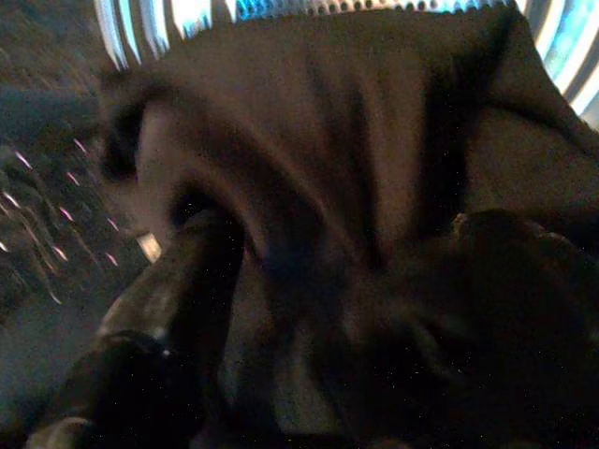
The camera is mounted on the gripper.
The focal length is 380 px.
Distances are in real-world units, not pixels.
1. If I drew a straight line from the point at <269, 307> to the point at <524, 50>, how long would it be?
about 0.102 metres
2. Camera distance of the point at <369, 172>?
about 0.089 metres
3. Estimate depth: the point at <269, 307>.
about 0.103 metres
4. The point at <565, 143> vs the point at <153, 23>: is the first one farther from the camera? (yes/no)
no
5. The point at <369, 172> is how far from the point at <412, 228>?
about 0.017 metres
